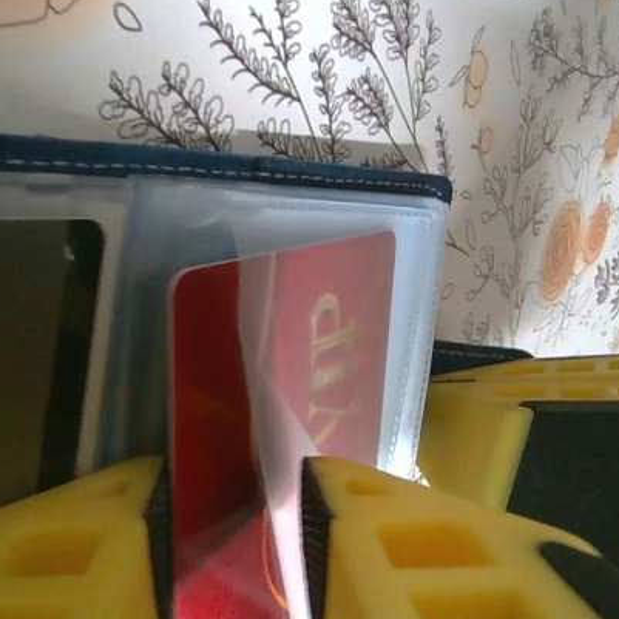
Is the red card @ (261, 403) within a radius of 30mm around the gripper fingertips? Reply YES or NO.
YES
